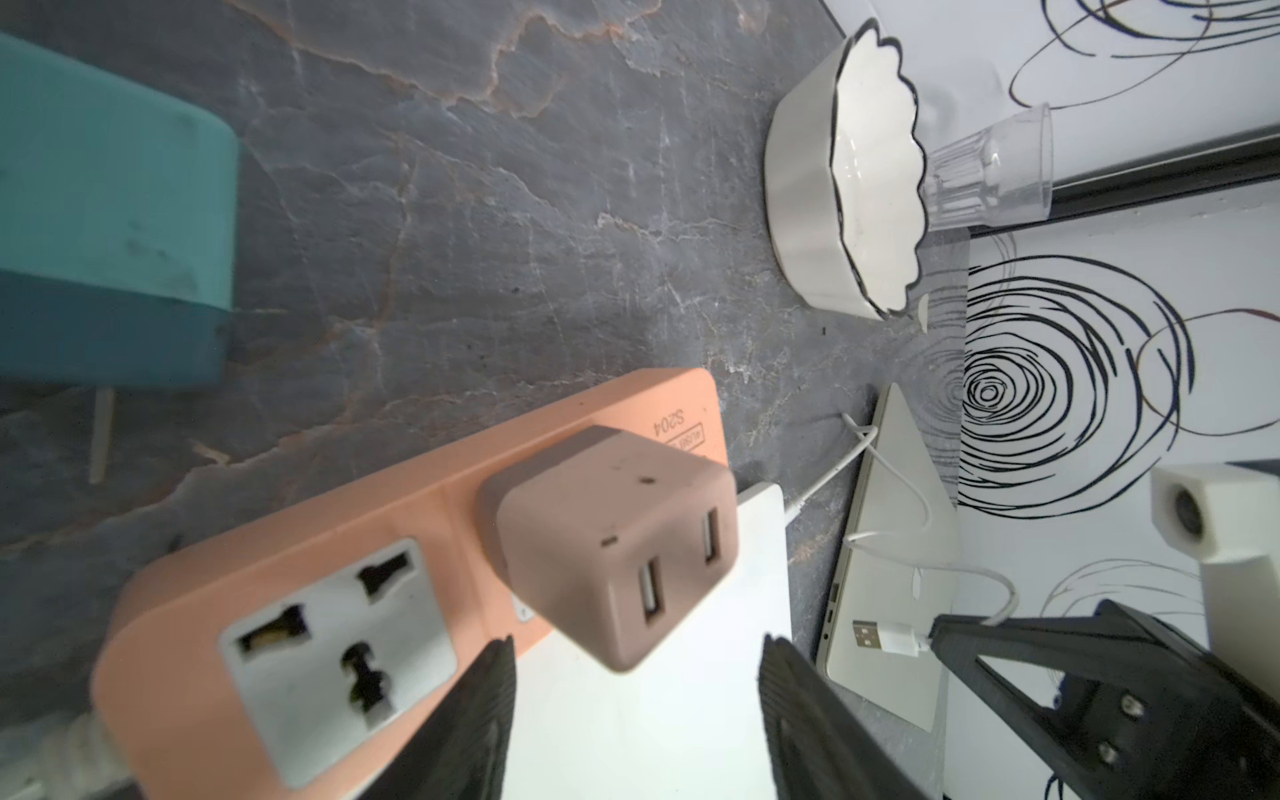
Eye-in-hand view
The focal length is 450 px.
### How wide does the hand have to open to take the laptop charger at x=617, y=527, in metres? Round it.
0.05

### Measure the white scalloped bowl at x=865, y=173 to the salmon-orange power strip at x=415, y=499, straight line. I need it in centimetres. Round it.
33

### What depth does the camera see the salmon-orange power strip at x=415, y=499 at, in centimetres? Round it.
10

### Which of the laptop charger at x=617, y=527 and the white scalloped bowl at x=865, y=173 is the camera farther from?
white scalloped bowl

